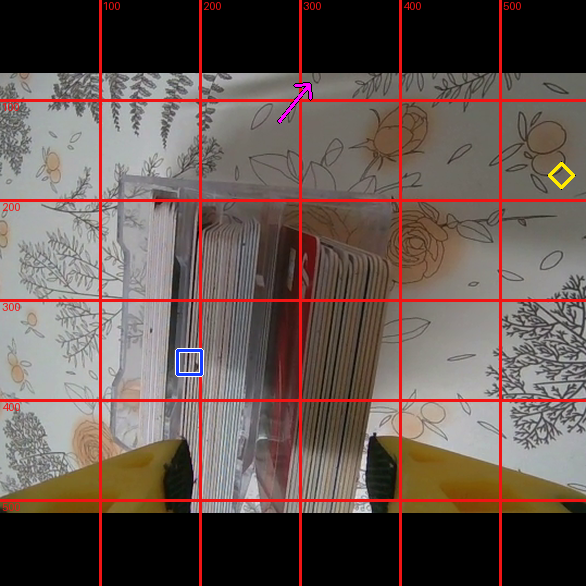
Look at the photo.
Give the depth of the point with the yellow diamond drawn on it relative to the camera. 13.2 centimeters
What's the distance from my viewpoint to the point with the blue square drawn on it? 11.6 centimeters
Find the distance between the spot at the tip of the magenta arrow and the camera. 16.1 centimeters
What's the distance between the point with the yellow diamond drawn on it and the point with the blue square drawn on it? 12.5 centimeters
